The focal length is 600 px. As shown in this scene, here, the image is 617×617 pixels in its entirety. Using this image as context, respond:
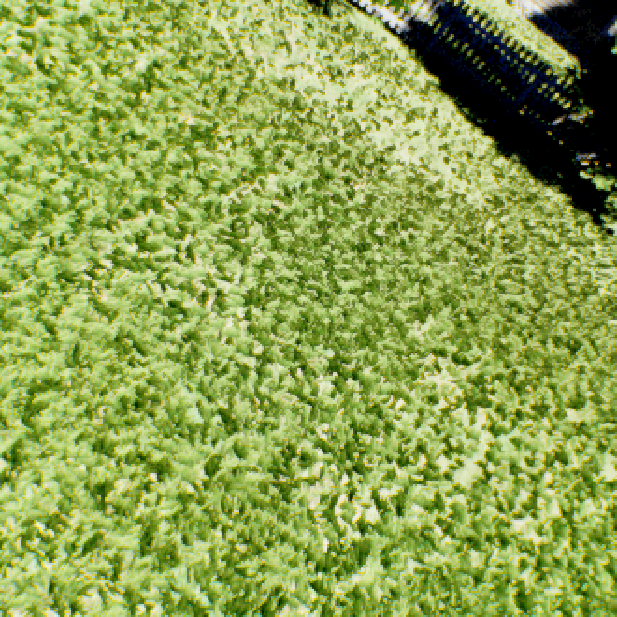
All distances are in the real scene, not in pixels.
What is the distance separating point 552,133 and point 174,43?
29.1ft

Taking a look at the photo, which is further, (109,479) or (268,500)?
(268,500)

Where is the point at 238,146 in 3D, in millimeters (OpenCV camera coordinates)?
(-666, -1576, 5705)

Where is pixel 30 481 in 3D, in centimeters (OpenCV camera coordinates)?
(-127, 78, 286)

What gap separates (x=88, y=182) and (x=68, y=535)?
2.51 meters

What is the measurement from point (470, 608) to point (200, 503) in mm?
1847

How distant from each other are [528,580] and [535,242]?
5777 mm

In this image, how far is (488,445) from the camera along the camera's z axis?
4.99m

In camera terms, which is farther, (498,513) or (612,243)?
(612,243)

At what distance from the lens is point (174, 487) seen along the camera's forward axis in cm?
318

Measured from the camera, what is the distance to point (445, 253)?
680cm

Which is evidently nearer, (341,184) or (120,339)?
(120,339)

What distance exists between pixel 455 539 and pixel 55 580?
2.54 metres

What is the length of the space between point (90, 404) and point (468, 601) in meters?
2.60

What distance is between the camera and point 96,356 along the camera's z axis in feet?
11.3

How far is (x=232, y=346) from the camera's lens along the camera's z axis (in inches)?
158

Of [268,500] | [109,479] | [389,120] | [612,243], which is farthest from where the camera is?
[612,243]

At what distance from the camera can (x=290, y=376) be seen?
4.24 m

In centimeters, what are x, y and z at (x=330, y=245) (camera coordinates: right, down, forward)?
(21, -59, 548)

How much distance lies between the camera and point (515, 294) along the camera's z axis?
716cm

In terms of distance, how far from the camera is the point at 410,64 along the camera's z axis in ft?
37.7

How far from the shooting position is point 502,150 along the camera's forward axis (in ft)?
37.0

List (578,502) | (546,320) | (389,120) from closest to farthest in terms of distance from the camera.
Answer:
(578,502)
(546,320)
(389,120)
